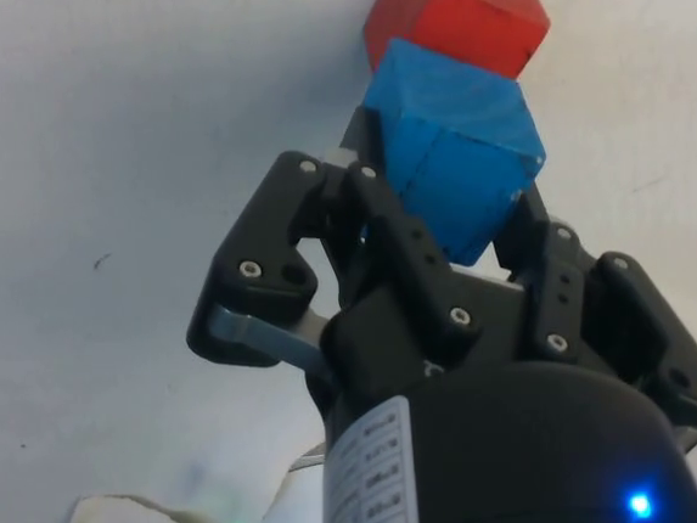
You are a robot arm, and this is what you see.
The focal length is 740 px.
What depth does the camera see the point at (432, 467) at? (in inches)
4.4 inches

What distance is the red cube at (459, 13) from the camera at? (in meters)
0.259 meters

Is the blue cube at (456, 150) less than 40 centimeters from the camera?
yep

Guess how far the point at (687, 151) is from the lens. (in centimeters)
38.6 centimeters

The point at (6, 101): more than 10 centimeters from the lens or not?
yep

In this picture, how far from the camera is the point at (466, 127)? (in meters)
0.218 meters

